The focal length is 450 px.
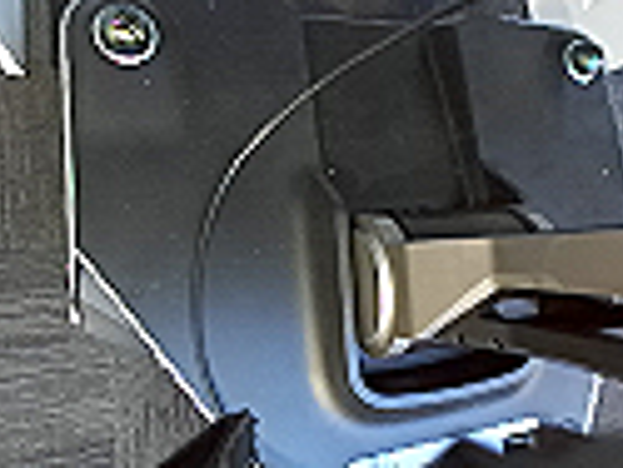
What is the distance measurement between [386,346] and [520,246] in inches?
6.14

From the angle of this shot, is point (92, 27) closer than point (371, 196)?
Yes

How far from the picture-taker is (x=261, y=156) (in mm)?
430

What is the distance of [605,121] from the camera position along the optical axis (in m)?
0.586

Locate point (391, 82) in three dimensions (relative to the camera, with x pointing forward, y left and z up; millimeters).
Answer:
(540, -95, 181)

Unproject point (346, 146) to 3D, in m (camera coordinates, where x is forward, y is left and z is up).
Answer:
(0.494, -0.038, 0.095)

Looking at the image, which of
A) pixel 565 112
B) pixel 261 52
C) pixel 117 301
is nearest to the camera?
pixel 117 301

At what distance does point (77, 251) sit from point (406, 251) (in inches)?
10.42

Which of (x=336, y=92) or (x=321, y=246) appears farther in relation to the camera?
(x=336, y=92)

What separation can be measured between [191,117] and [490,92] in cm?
35.0

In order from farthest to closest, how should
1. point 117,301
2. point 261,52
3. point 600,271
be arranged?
point 261,52, point 117,301, point 600,271

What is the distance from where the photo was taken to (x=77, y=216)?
1.213 ft

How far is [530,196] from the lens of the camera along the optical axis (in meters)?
0.524

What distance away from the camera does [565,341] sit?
0.778 ft

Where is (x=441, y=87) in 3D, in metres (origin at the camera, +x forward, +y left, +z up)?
(0.555, -0.159, 0.180)

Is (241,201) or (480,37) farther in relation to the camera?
(480,37)

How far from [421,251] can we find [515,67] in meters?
0.365

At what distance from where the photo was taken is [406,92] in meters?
0.541

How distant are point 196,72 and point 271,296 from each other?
0.223m

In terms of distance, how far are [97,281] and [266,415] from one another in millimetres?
184

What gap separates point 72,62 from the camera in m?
0.389

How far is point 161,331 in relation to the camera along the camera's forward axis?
373mm

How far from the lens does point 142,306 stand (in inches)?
14.65
